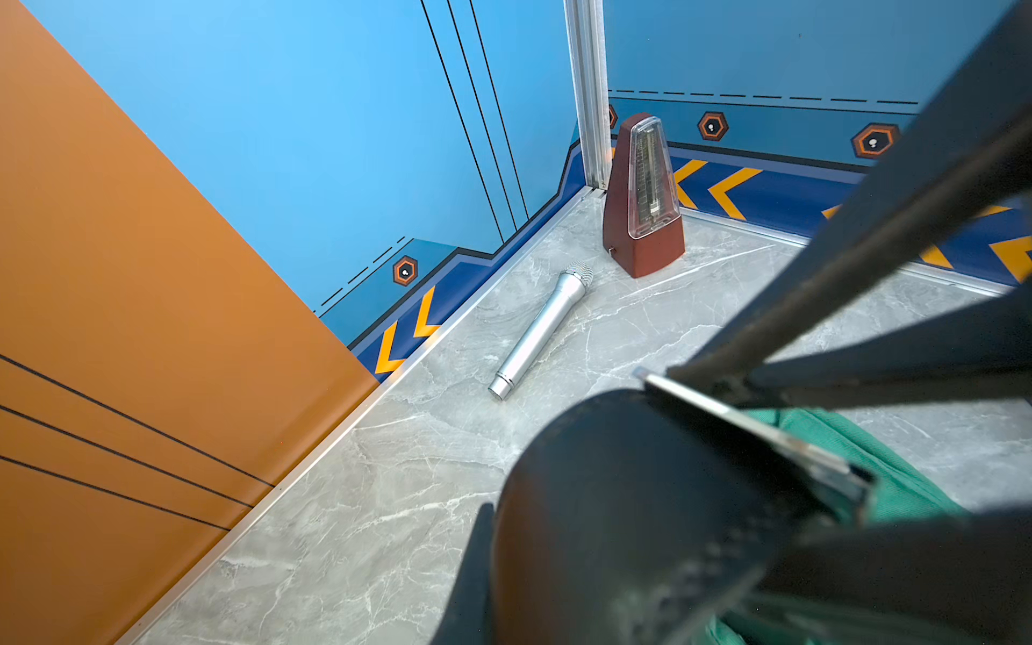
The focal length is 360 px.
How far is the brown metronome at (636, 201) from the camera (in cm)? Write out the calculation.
Actual size ≈ 20.6 cm
Edges: (622, 124), (649, 273)
Size in pixels = √((649 - 622)² + (273 - 124)²) = 151 px
Depth = focal length · actual size / size in pixels = 360 · 20.6 / 151 = 49.1 cm
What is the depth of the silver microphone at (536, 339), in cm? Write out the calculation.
Actual size ≈ 23.3 cm
Edges: (498, 398), (585, 264)
Size in pixels = √((585 - 498)² + (398 - 264)²) = 160 px
Depth = focal length · actual size / size in pixels = 360 · 23.3 / 160 = 52.4 cm
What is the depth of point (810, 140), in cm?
50.0
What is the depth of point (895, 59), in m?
0.403
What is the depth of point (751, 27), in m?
0.470
